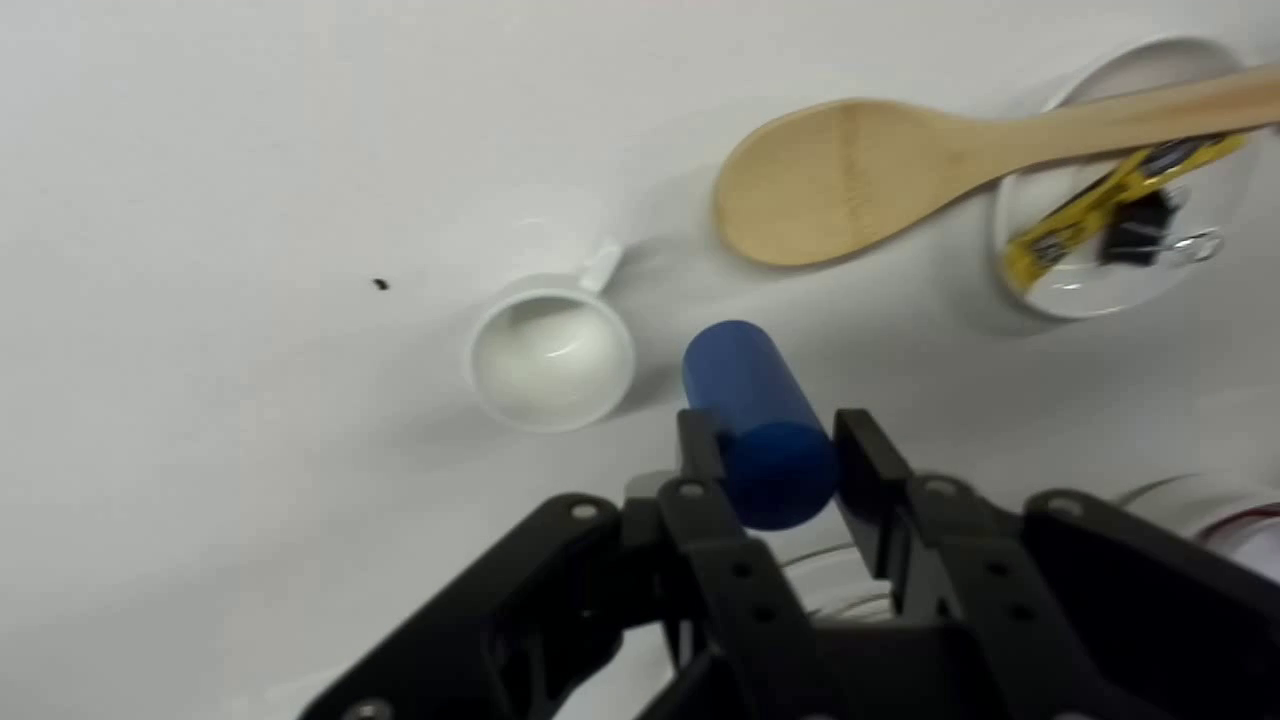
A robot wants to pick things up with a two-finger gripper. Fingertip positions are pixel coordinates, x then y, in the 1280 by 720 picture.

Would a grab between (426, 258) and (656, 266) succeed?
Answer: No

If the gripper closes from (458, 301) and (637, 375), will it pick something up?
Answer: Yes

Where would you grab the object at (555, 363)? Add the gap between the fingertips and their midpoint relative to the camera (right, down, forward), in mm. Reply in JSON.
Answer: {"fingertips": [[439, 345], [653, 336]], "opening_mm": 90, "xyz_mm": [-40, -10, 312]}

